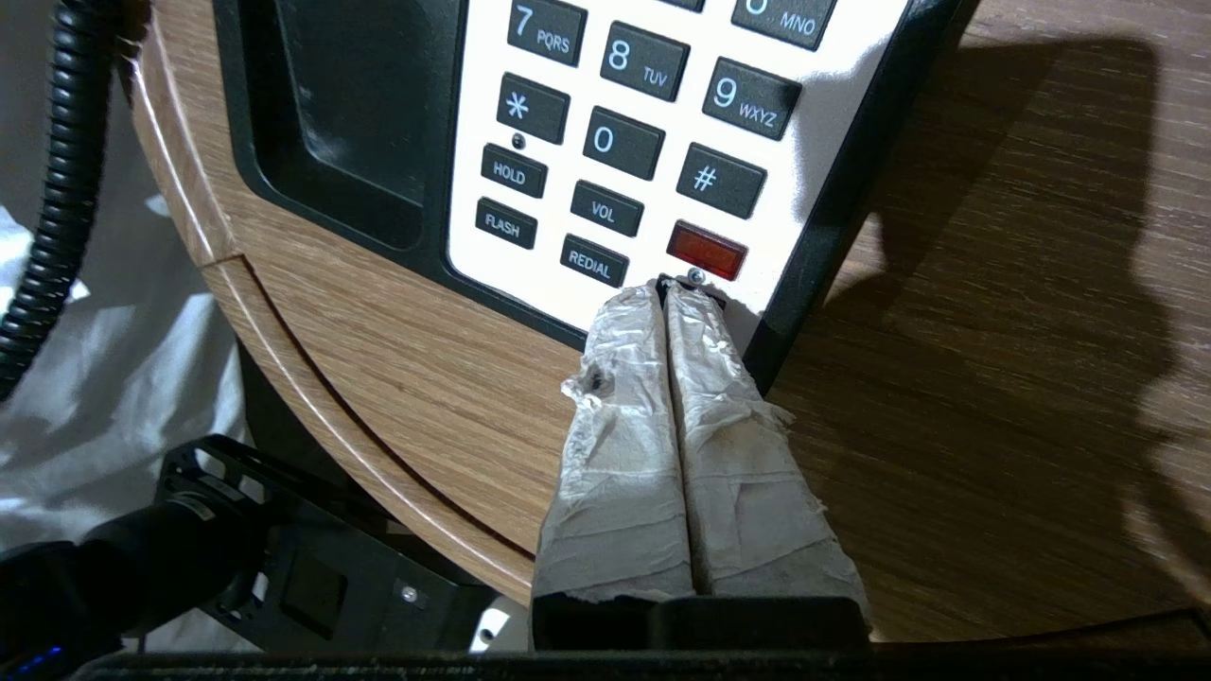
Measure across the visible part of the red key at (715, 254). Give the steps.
Real span ≈ 1.4 cm
Edge pixels: (671, 235), (741, 265)
Apparent span = √((741 − 671)² + (265 − 235)²) = 76 px
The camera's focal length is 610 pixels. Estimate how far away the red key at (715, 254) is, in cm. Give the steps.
Distance = focal length × real span ÷ apparent span = 610 × 1.4 ÷ 76 = 11.2 cm
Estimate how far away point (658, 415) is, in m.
0.088
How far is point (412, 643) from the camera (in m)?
0.434
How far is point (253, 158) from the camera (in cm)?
14.8
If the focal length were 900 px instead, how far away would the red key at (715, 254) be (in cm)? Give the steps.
Distance = focal length × real span ÷ apparent span = 900 × 1.4 ÷ 76 = 16.6 cm
